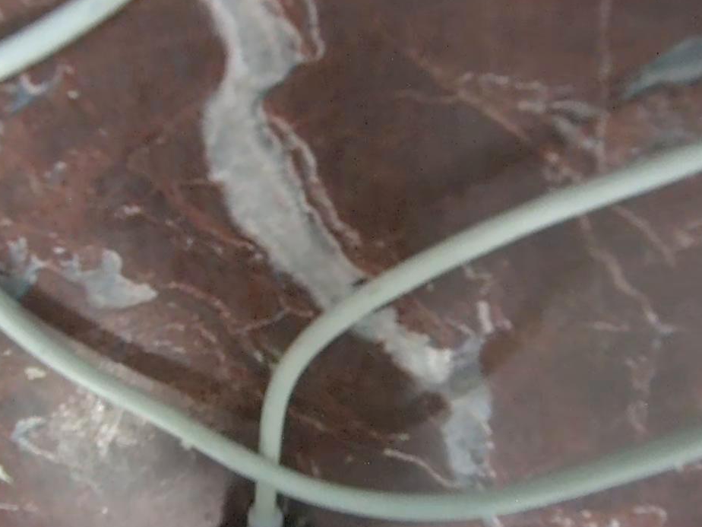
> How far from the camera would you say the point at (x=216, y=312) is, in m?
Approximately 0.079 metres.
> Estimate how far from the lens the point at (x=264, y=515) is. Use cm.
Somewhere near 9.2 centimetres.
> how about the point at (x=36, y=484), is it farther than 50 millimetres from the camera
Yes.
